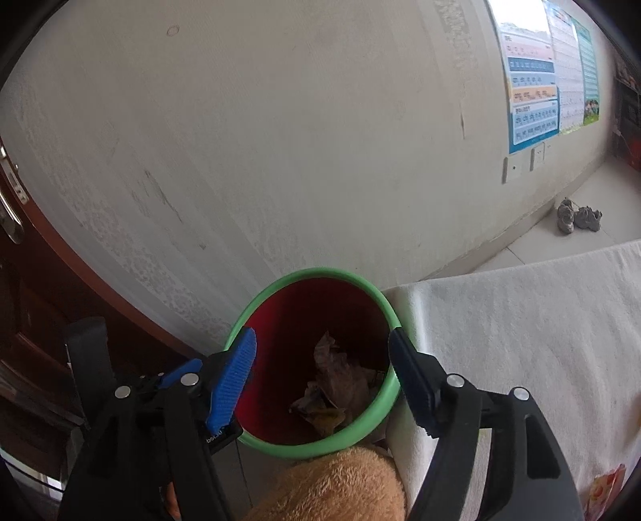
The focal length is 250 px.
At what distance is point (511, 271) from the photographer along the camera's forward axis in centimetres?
25.2

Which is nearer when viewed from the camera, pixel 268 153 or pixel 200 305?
pixel 268 153

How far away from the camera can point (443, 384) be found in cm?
7.1

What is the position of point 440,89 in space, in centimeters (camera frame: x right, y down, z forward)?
(23.0, -34.5, 33.6)

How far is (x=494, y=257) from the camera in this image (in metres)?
0.735

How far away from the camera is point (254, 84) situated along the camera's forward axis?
0.894 ft

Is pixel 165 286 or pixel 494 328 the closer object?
pixel 494 328

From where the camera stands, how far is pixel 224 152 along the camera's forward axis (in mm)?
329

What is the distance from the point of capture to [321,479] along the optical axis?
0.452 ft

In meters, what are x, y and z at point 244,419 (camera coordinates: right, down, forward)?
(-0.095, 0.188, 0.256)

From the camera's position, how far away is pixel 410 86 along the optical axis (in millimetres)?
325

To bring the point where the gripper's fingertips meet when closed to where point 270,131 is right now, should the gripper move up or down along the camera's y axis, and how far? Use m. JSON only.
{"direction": "up", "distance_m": 0.249}

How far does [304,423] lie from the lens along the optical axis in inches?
15.08

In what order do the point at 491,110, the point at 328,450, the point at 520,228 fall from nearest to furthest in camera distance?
1. the point at 328,450
2. the point at 491,110
3. the point at 520,228

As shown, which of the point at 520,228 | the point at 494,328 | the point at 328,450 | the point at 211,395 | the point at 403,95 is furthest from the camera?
the point at 520,228

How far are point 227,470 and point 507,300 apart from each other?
80.2cm

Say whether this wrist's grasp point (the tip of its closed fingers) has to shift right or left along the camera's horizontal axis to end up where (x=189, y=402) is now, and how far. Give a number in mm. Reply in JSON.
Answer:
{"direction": "left", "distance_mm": 42}

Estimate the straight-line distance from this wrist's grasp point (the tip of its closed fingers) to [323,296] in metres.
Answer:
0.229

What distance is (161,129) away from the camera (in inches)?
10.48

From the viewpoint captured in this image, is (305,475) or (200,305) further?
(200,305)

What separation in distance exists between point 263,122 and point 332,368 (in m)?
0.417

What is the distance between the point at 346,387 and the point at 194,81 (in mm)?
536

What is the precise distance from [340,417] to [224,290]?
348 mm

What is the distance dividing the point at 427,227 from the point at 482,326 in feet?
1.262

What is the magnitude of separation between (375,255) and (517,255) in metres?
0.613

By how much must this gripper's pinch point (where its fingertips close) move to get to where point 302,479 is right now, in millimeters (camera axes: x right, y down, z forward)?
(-16, 132, 16)

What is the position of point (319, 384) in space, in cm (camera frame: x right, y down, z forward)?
(-0.2, 19.9, 39.8)
